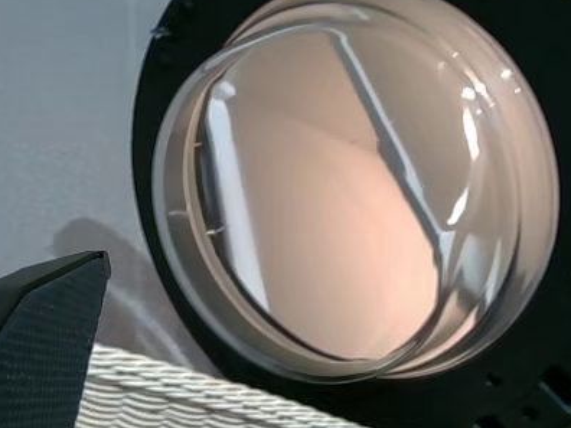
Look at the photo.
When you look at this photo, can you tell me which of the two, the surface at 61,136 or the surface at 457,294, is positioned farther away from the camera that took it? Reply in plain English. That would be the surface at 61,136.
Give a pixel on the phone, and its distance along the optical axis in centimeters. The camera can't see the phone from here.
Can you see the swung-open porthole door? Yes
